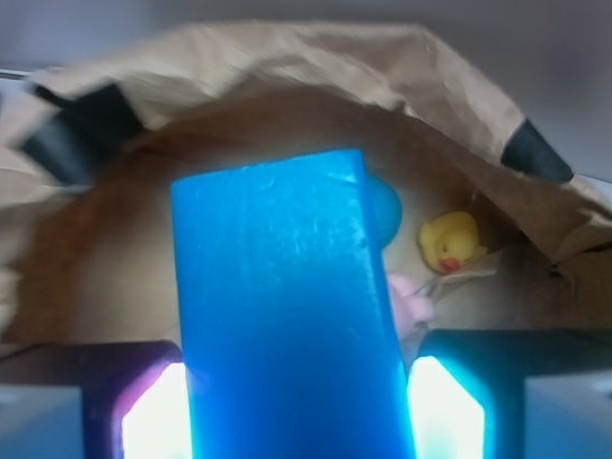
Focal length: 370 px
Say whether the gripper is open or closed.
Open, around a blue object
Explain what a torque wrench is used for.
A torque wrench is used to tighten bolts or nuts to a specific torque.
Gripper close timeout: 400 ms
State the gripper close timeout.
400 ms
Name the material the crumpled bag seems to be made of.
Brown paper
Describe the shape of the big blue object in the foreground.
It is a rectangular block shape with flat sides and fairly straight edges.
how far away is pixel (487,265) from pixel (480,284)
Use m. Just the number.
0.012
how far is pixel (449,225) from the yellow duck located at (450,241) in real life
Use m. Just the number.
0.009
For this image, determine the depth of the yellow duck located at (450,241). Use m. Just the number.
0.211
